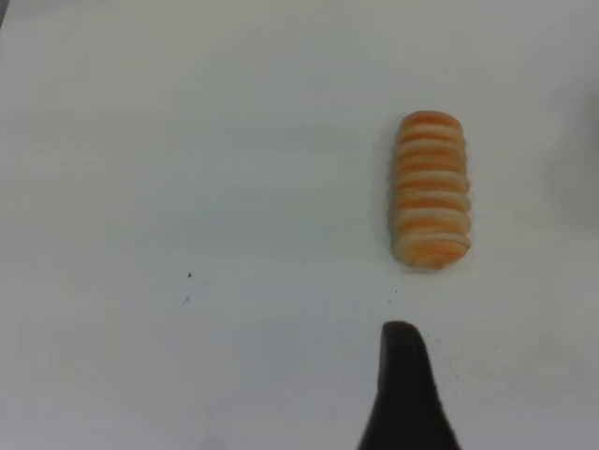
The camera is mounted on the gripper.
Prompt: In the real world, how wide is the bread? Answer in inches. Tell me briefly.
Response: I'd put it at 2.5 inches.

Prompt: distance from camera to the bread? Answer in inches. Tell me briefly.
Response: Looks like 18.6 inches.

